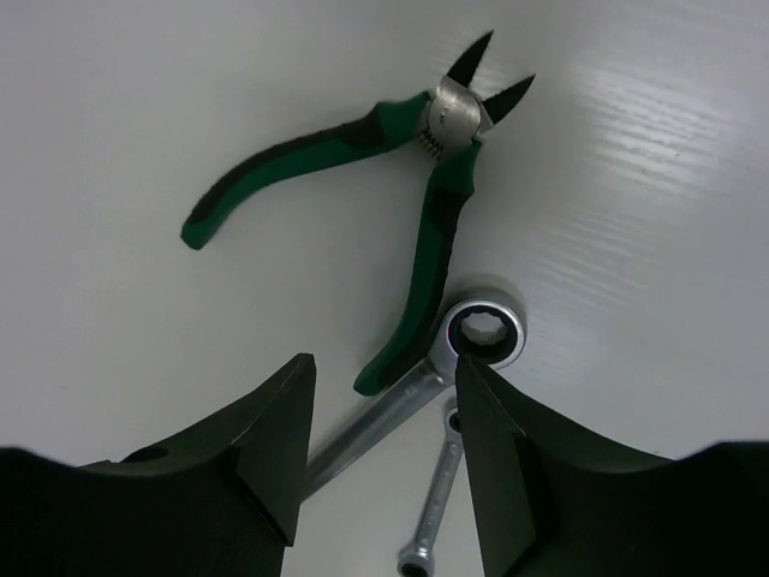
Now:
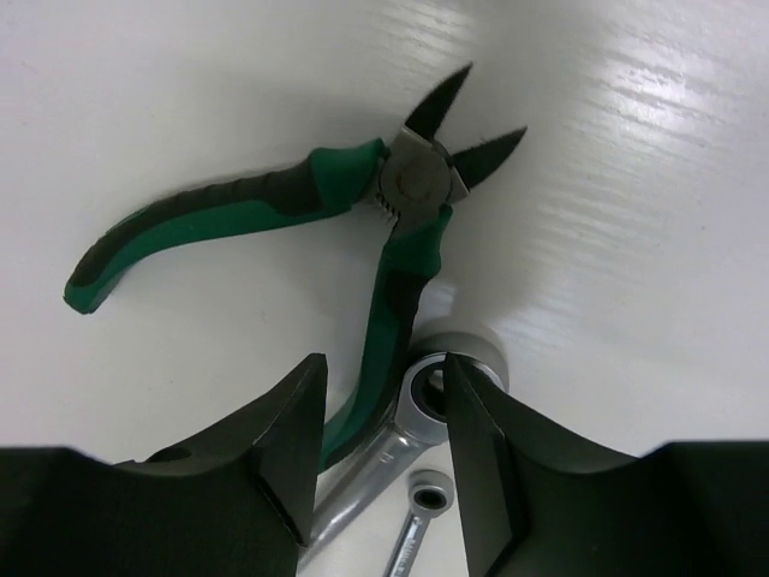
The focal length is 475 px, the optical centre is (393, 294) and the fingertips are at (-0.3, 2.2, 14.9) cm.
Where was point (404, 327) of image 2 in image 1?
[445, 246]
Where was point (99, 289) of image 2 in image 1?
[209, 226]
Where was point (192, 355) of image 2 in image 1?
[274, 289]
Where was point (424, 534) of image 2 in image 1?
[457, 466]
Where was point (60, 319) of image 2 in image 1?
[176, 257]
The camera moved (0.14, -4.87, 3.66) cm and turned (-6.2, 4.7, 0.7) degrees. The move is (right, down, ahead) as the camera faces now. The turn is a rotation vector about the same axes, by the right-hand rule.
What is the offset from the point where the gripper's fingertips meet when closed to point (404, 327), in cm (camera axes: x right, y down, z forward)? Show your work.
Match in image 1: (445, 246)
Lens distortion: small
With the camera's turn undone = (445, 246) rotated by (6.2, -4.7, -0.7) degrees = (405, 193)
Disparity in y = 193 - 327 = -134 px
Pixels from centre = 193 - 294 = -101 px
Depth = (focal length * move down - pixels from centre * move ahead) / disparity = (475 * (-4.87) - (-101) * 3.66) / (-134) = (-2313.25 - (-369.66)) / (-134) = -1943.59 / (-134) = 14.5 cm
Right of the camera = (x - centre x) * depth / focal length = (404 - 393) * 14.5 / 475 = 0.3 cm
Down from the camera = (y - centre y) * depth / focal length = (327 - 294) * 14.5 / 475 = 1.0 cm
From the fingertips = (right, down, depth) - fingertips = (0.3, 1.0, 14.5) - (-0.3, 2.2, 14.9) = (0.6, -1.2, -0.4) cm
Between the fingers? maybe
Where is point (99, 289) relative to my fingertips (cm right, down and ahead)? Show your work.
Match in image 1: (209, 226)
Lens distortion: small
With the camera's turn undone = (209, 226) rotated by (6.2, -4.7, -0.7) degrees = (157, 172)
Disparity in y = 172 - 289 = -117 px
Pixels from centre = 172 - 294 = -122 px
Depth = (focal length * move down - pixels from centre * move ahead) / disparity = (475 * (-4.87) - (-122) * 3.66) / (-117) = (-2313.25 - (-446.52)) / (-117) = -1866.73 / (-117) = 16.0 cm
Right of the camera: about -10.1 cm
Down from the camera: about -0.2 cm
From the fingertips = (right, down, depth) - fingertips = (-10.1, -0.2, 16.0) - (-0.3, 2.2, 14.9) = (-9.8, -2.4, 1.1) cm
Between the fingers? no
